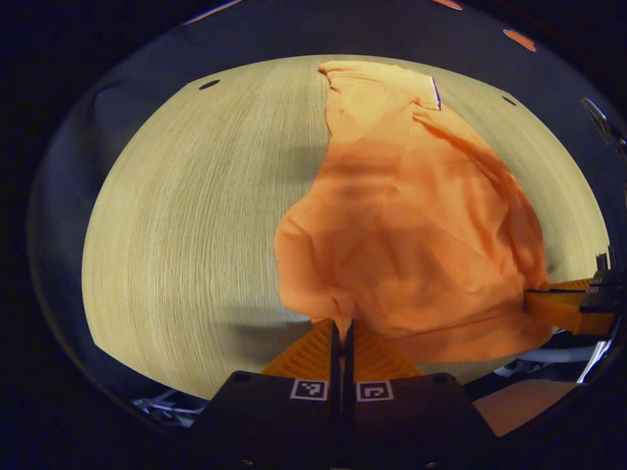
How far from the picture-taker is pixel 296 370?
8.1 centimetres

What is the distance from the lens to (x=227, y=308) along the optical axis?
149 millimetres

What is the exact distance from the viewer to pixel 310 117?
23.1 centimetres

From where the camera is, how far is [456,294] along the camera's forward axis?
5.01 inches

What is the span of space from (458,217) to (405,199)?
2.10 inches

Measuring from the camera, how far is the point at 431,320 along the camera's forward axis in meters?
0.125

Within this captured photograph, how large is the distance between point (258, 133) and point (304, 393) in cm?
27.5

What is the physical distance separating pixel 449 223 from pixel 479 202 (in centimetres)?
5.2

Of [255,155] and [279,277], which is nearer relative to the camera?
[279,277]

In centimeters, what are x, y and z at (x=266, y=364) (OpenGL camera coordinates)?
(-4.1, -11.3, -13.1)

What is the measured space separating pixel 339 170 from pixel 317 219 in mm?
59

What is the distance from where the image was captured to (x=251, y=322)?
0.473 ft

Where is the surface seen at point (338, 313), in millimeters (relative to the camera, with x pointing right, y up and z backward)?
(17, -63, -138)

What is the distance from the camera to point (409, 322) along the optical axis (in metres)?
0.128

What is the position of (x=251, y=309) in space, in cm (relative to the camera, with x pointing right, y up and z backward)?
(-5.0, -6.5, -14.8)

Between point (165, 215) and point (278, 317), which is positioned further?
point (165, 215)

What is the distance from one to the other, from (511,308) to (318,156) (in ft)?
0.853

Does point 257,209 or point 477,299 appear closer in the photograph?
point 477,299

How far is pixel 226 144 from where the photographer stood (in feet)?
0.723

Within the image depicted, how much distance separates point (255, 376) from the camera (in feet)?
0.228

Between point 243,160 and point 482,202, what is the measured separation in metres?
0.254
